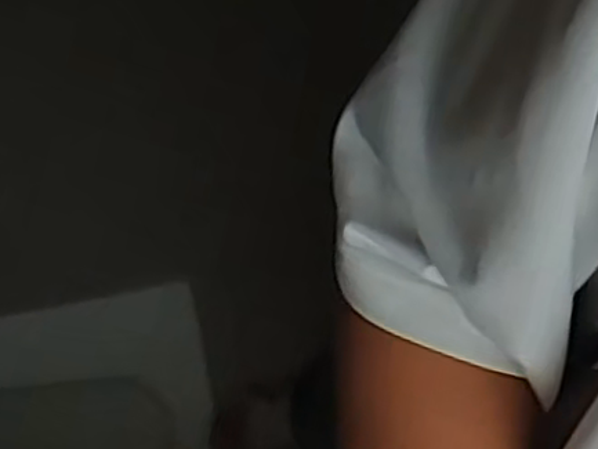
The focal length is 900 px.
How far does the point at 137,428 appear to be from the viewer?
1.534m

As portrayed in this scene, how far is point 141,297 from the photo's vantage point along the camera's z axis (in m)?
1.539

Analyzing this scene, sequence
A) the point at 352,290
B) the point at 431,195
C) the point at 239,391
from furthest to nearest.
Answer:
1. the point at 239,391
2. the point at 352,290
3. the point at 431,195

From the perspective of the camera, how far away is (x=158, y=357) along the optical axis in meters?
1.544

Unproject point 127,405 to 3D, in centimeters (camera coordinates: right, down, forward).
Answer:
(-29.8, 31.5, 154.0)

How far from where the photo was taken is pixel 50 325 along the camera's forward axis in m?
1.517

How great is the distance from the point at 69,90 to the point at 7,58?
0.105 meters

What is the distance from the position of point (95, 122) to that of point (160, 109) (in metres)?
0.105

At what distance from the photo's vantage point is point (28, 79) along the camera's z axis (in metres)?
1.364

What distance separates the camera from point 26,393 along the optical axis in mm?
1508

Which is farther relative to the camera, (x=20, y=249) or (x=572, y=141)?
(x=20, y=249)

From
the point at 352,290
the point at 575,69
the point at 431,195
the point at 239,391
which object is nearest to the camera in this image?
the point at 575,69

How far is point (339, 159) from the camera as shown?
343 millimetres

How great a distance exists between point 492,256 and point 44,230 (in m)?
1.299

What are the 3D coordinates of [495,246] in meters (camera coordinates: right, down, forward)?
(0.057, 0.007, 0.272)

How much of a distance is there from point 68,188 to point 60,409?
0.386 metres

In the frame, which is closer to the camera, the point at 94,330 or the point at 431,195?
the point at 431,195

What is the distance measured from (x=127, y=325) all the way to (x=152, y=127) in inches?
13.84

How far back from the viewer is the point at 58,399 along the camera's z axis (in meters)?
1.520

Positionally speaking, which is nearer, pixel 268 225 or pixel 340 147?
pixel 340 147

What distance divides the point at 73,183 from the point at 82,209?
4.8cm

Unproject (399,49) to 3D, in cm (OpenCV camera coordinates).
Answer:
(3.4, -6.0, 31.4)

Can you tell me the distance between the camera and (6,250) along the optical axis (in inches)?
58.16
